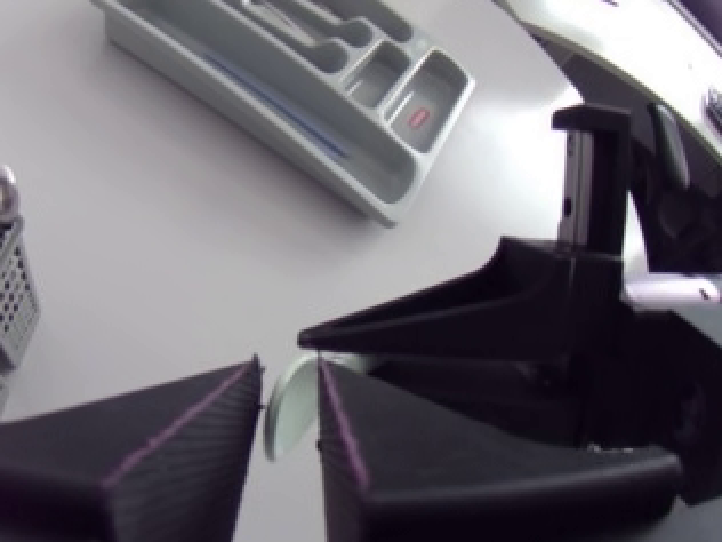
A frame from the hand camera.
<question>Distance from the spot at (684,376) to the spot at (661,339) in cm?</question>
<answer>approximately 1.5 cm</answer>
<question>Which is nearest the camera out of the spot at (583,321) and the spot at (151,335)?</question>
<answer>the spot at (583,321)</answer>
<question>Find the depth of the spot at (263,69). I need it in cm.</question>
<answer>approximately 46.7 cm</answer>
